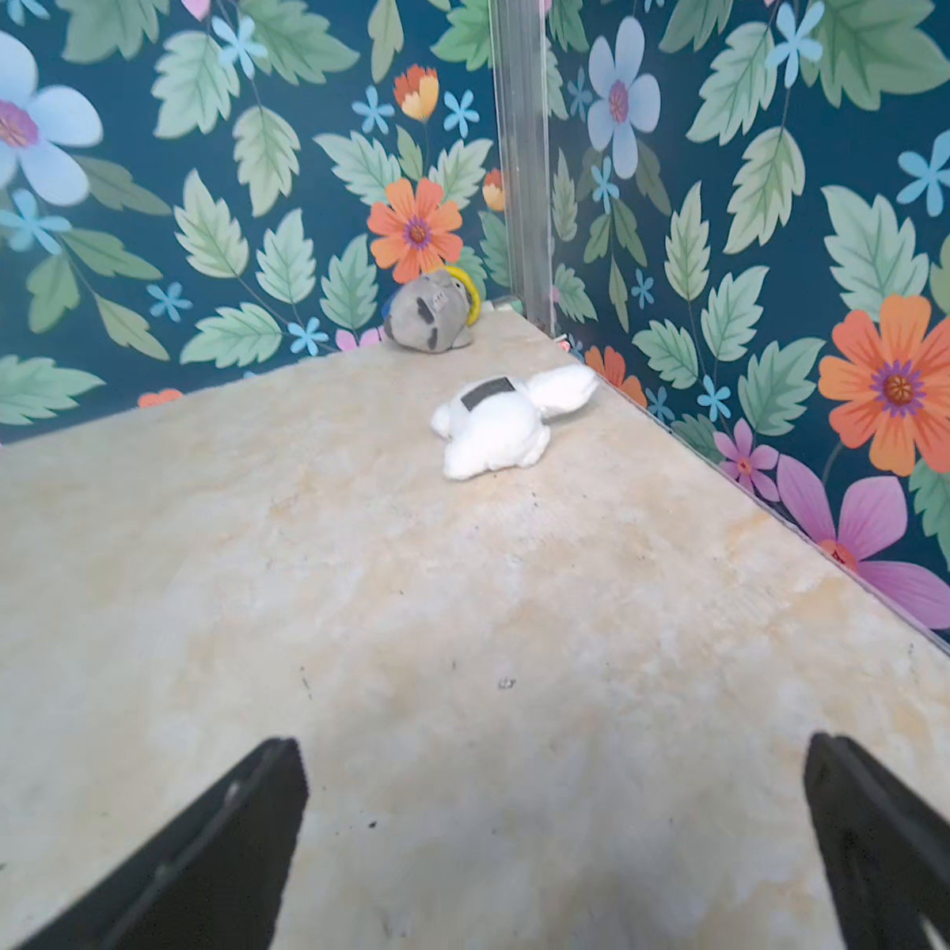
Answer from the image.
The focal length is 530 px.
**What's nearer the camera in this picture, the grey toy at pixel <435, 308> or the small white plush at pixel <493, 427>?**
the small white plush

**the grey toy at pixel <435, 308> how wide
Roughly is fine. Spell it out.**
seven centimetres

